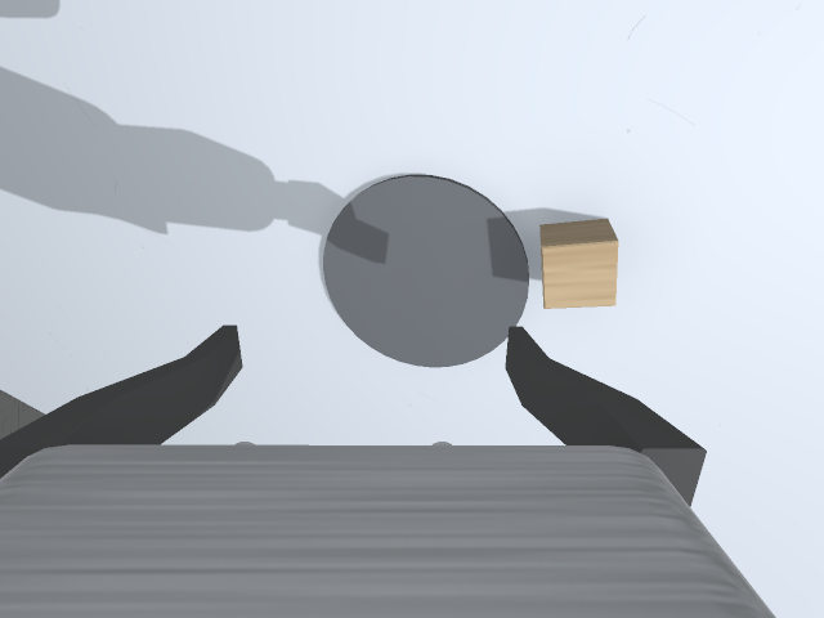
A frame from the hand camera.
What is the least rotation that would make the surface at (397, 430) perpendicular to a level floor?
90 deg
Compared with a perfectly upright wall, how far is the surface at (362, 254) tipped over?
90 deg
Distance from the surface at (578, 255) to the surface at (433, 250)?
0.07 m
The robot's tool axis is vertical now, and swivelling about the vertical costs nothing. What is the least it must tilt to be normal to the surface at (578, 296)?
0 deg
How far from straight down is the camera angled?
32 deg
